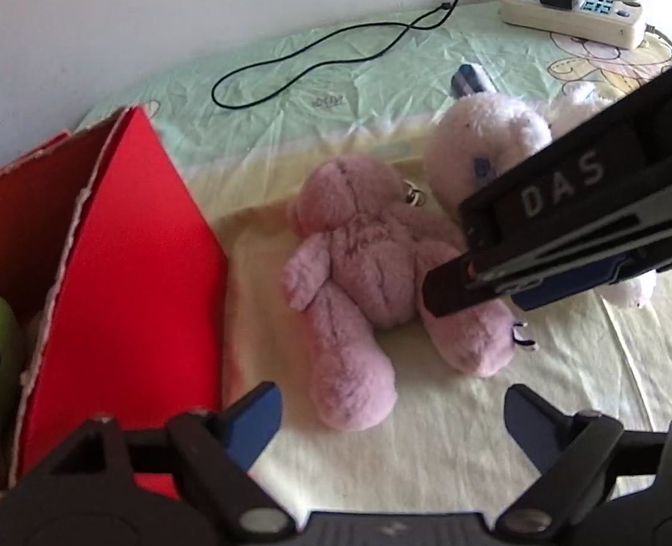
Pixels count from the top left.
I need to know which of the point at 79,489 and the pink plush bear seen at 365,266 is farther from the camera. the pink plush bear seen at 365,266
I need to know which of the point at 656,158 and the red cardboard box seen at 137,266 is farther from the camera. the red cardboard box seen at 137,266
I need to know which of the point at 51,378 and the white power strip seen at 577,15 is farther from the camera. the white power strip seen at 577,15
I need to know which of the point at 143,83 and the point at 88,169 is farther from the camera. the point at 143,83
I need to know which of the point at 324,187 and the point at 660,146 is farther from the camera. the point at 324,187
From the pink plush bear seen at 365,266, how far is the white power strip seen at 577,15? 39.0 centimeters
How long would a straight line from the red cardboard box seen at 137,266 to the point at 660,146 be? 19.1 centimeters
